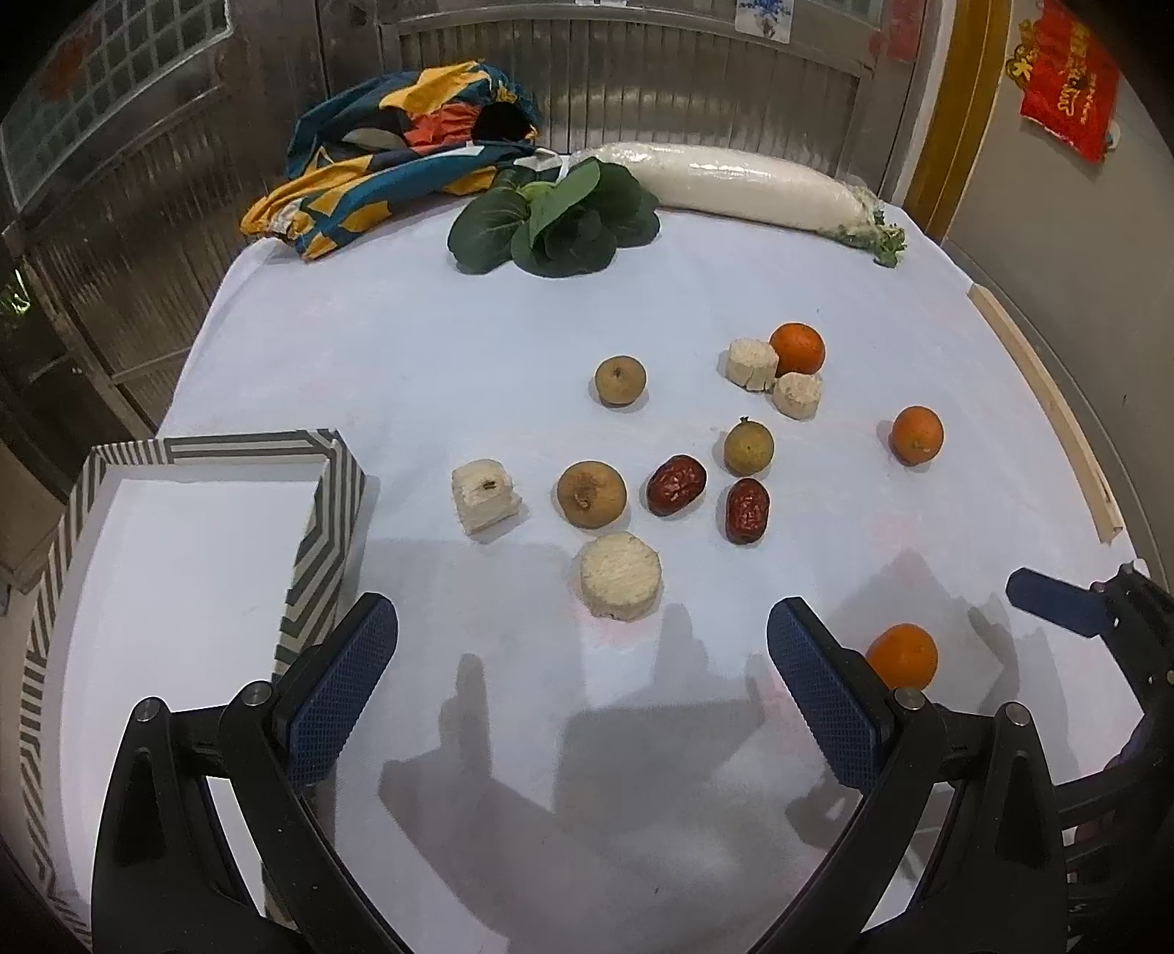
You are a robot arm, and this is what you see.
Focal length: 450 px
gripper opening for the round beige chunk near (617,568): 2.9 cm
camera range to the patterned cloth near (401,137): 35.4 cm
